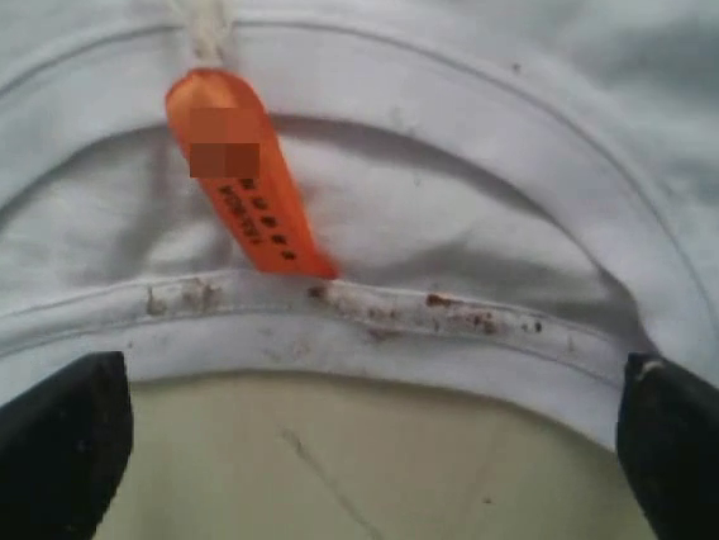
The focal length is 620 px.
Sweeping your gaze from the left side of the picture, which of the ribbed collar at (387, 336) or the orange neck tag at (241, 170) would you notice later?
the ribbed collar
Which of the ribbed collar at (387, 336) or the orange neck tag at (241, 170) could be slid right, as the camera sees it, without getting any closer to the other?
the ribbed collar
